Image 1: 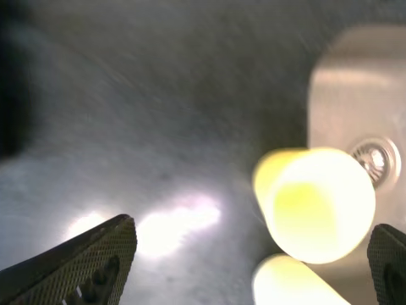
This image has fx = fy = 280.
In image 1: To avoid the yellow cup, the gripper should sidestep left.
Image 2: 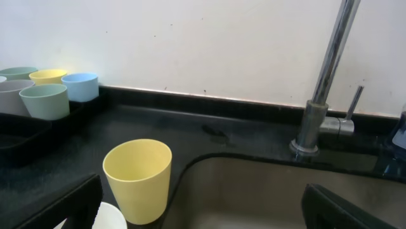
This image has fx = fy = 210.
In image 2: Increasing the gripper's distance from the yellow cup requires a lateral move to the right.
